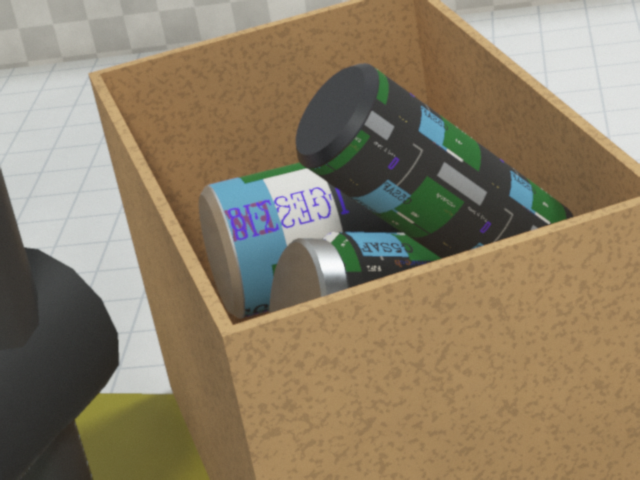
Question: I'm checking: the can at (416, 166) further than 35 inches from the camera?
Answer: No.

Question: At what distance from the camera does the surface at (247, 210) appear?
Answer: 30.9 inches.

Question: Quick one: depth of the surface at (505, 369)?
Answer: 25.5 inches.

